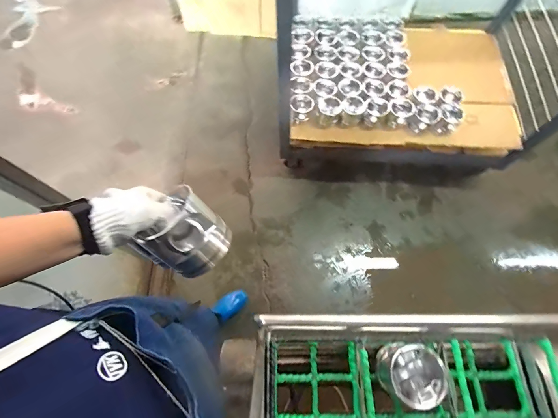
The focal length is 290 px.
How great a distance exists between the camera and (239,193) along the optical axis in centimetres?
147.6

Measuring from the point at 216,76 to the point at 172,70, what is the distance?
1.357 ft

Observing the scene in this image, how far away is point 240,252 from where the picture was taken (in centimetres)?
133.9

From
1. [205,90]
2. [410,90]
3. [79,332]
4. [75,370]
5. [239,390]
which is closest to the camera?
[75,370]

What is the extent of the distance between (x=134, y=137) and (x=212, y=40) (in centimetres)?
79.3

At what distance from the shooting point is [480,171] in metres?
1.385

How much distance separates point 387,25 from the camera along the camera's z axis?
1.381 meters

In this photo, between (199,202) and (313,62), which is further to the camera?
(313,62)

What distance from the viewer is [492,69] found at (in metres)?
1.241

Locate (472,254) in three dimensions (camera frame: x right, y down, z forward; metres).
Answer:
(0.946, 0.222, 1.419)

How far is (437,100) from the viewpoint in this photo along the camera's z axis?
121.0 centimetres

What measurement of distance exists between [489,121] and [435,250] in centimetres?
60.4

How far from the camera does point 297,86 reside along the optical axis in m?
1.220

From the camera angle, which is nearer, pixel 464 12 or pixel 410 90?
pixel 410 90

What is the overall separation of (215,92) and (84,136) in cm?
80.6

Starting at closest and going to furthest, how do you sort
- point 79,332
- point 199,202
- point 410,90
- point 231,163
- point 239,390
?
1. point 79,332
2. point 199,202
3. point 239,390
4. point 410,90
5. point 231,163

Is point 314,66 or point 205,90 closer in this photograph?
point 314,66

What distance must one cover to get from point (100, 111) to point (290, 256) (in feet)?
4.680

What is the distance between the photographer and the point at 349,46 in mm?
1317

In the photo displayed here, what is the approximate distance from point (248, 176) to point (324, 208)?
0.422m

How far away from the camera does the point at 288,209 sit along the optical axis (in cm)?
145.3

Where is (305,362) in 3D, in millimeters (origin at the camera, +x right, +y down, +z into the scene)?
(54, 314, 596)

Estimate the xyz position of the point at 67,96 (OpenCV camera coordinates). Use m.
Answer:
(-1.259, -0.672, 1.731)
